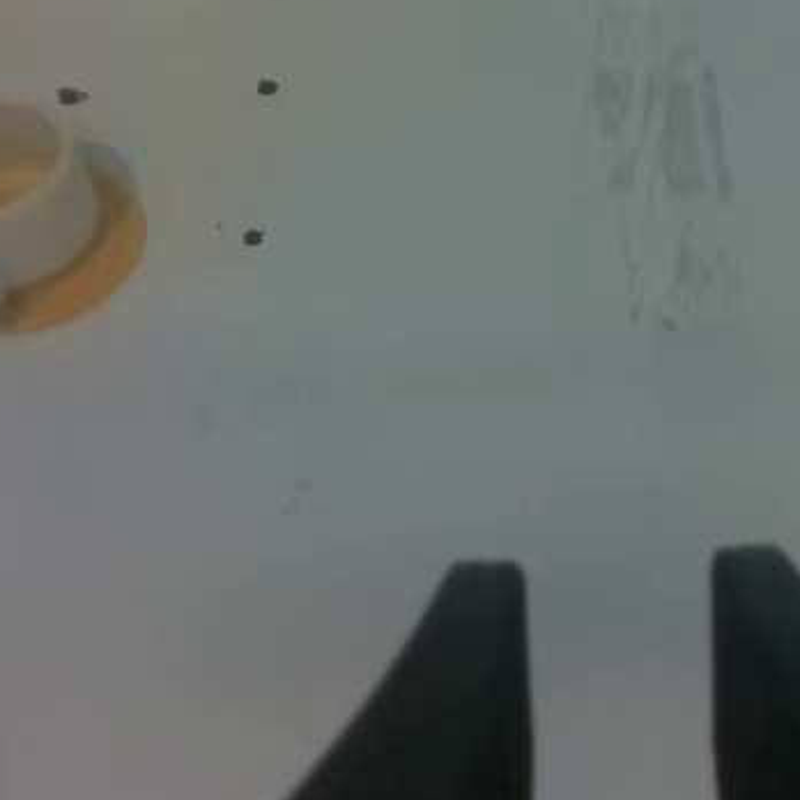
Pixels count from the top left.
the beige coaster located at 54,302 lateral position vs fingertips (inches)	6 left
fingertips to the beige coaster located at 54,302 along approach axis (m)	0.31
